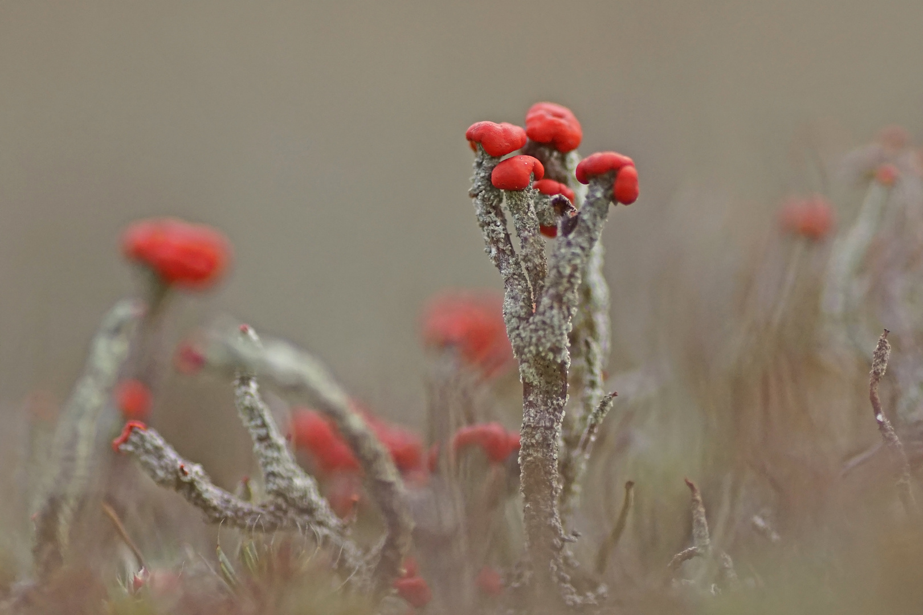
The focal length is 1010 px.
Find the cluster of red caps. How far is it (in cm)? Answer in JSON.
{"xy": [556, 138], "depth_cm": 5.4}
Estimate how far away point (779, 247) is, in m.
0.090
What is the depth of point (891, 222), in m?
0.078
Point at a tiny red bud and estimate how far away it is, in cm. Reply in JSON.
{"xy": [808, 217], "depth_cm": 8.7}
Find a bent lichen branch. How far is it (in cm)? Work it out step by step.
Pixel: (80, 438)
Edges: (39, 576), (125, 300)
Size in the image = sqrt((125 - 39)**2 + (576 - 300)**2) = 289 px
Physical size ~ 1.9 cm
Depth = focal length * physical size / size in the image = 1010 * 1.9 / 289 = 6.6 cm
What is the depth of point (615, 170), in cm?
4.9
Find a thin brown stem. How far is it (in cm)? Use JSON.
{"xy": [885, 423], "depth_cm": 5.0}
